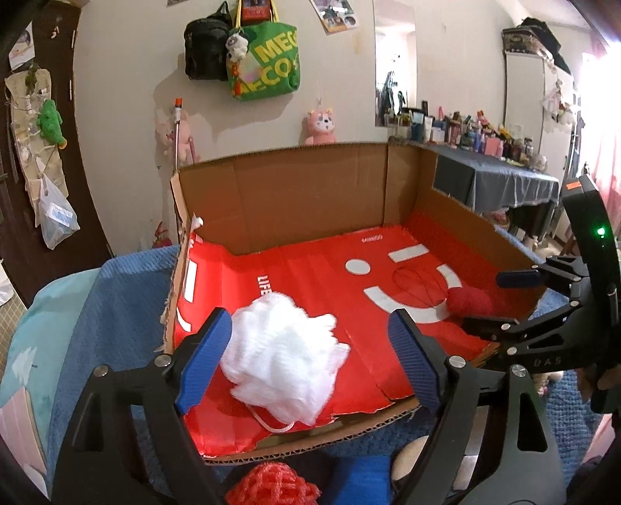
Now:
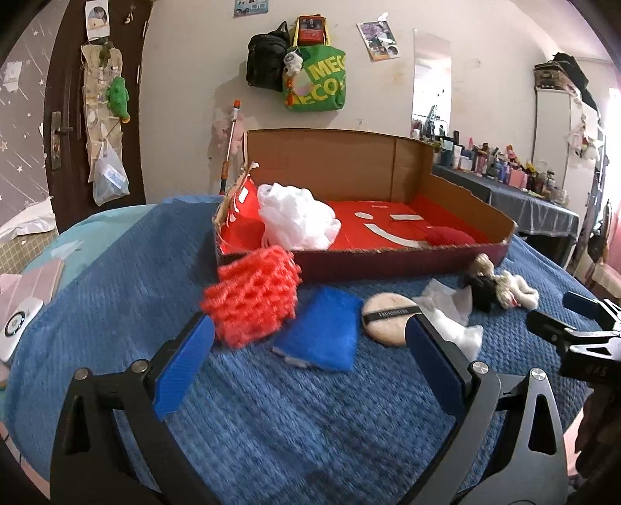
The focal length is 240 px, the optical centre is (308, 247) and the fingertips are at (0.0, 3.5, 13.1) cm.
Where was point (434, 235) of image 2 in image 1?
[460, 304]
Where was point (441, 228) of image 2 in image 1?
[468, 294]
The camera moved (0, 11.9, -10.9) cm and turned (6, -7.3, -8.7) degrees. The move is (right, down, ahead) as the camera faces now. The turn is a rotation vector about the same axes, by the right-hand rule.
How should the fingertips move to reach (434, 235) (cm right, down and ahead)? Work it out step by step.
Match in image 1: (460, 304)
Lens distortion: too large to triangulate
Estimated depth: about 28.6 cm
Right of the camera: about 16.6 cm
Down from the camera: about -1.6 cm
Offset = (right, down, depth) - fingertips = (16.6, -1.6, 28.6) - (0.0, 3.5, 13.1) = (16.6, -5.1, 15.5) cm
Between the fingers? no
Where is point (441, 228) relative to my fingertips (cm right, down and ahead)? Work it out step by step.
Match in image 1: (468, 294)
Lens distortion: too large to triangulate
Estimated depth: about 28.7 cm
Right of the camera: about 17.9 cm
Down from the camera: about -2.5 cm
Offset = (right, down, depth) - fingertips = (17.9, -2.5, 28.7) - (0.0, 3.5, 13.1) = (17.9, -6.0, 15.6) cm
Between the fingers? no
